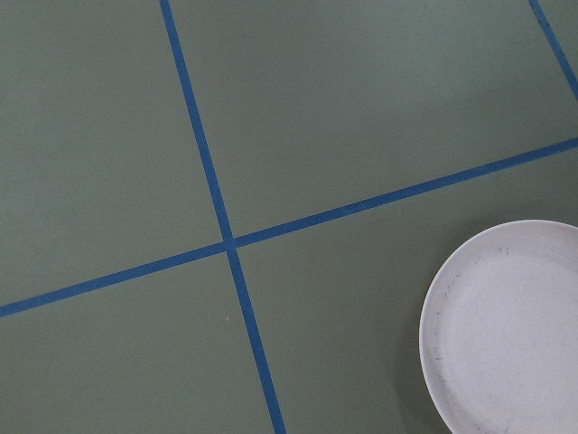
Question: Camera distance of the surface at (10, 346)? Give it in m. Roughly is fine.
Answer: About 0.39 meters.

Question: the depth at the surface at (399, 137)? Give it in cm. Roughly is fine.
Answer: About 43 centimeters.

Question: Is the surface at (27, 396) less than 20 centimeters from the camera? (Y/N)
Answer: N.

